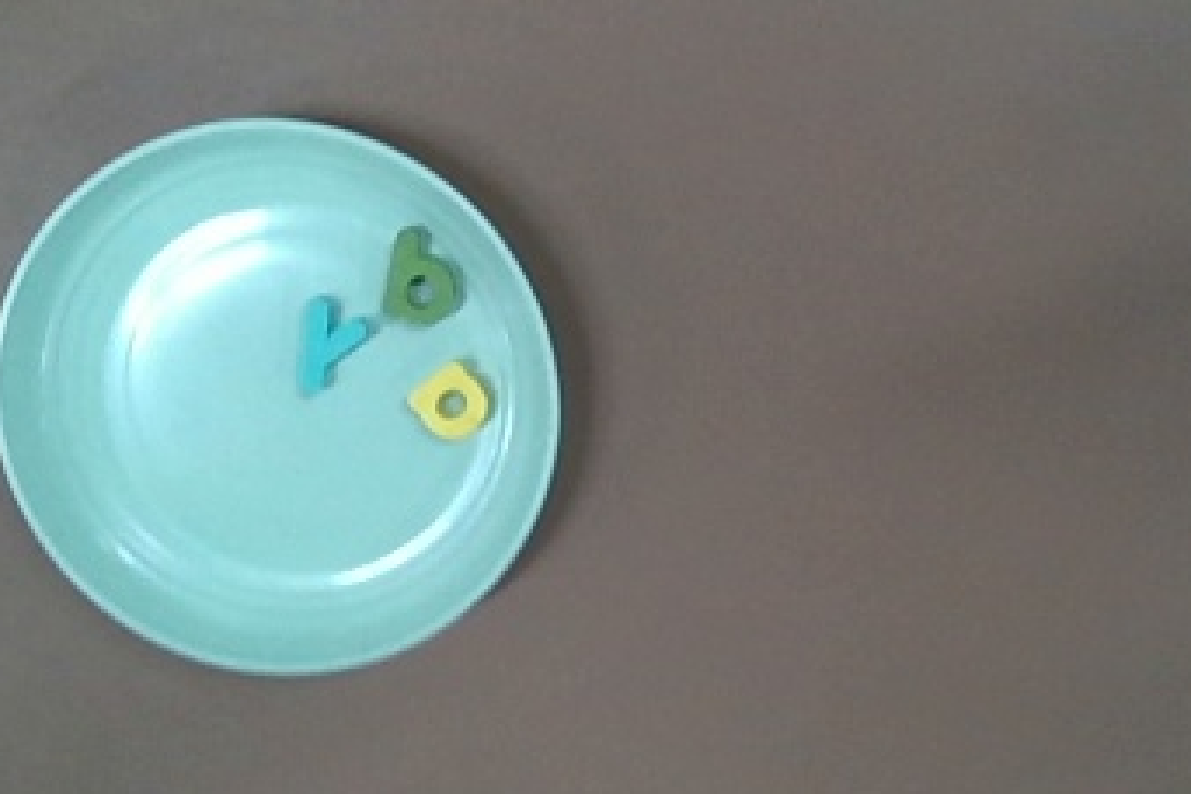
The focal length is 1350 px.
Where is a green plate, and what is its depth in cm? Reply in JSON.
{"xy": [287, 492], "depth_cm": 49.5}
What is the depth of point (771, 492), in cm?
50.1
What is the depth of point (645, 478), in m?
0.50
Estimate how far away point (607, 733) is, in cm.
52.1
